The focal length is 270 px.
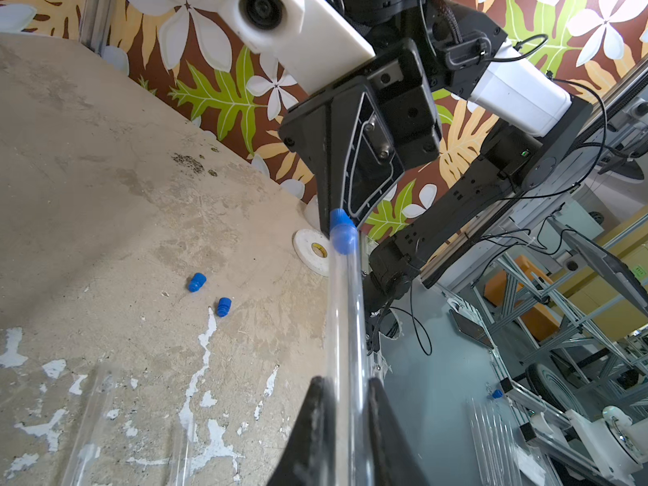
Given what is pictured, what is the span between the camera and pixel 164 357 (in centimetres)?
29.9

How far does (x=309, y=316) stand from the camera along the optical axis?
1.516ft

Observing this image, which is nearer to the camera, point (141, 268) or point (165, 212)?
point (141, 268)

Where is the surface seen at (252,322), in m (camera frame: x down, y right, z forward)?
(0.103, -0.098, 0.392)

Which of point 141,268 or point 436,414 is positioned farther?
point 436,414

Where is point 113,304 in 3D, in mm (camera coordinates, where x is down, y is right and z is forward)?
(60, -220, 306)

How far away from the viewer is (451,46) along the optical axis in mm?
213

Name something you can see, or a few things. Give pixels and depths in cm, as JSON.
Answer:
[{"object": "stopper", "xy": [343, 235], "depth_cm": 13.2}]

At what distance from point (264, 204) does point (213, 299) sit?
279 millimetres

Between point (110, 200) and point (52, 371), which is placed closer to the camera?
point (52, 371)

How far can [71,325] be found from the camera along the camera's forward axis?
27.5 cm

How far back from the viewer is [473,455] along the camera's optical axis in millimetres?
458

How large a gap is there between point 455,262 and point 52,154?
2.956 feet

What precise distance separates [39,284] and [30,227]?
0.236 feet

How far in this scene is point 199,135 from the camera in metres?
0.648

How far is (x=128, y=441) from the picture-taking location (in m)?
0.243

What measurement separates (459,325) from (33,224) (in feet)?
2.841

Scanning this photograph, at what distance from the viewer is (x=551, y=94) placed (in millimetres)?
299
